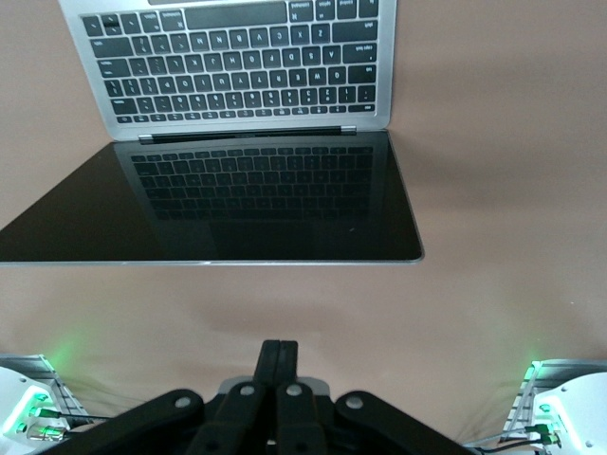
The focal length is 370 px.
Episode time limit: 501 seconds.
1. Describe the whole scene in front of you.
An open silver laptop with black keys and a dark screen sits on a plain beige-brown surface, appearing upside down from my view. The keyboard is reflected in the glossy screen. At the bottom edge are black gripper parts in the middle and white parts with green lights at both corners.
2. In this picture, how far from the camera is the laptop seen at column 238, row 141, in metres? No need to be exact. Answer in JSON.
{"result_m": 0.38}
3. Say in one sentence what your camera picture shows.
The picture shows a silver laptop, open with its screen dark, on a plain tan surface, with parts of a gripper along the bottom edge.
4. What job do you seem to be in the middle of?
I seem to be handling a laptop, perhaps opening or closing its lid.
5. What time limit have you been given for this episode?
501 seconds
6. Looking at this photo, is the spot at column 430, row 184 farther from the camera than the spot at column 222, row 353? Answer in JSON.
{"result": false}
7. how far away is the spot at column 238, row 319 from the camera in this shot
Give it in metres. No need to be exact. Answer in JSON.
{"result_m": 0.55}
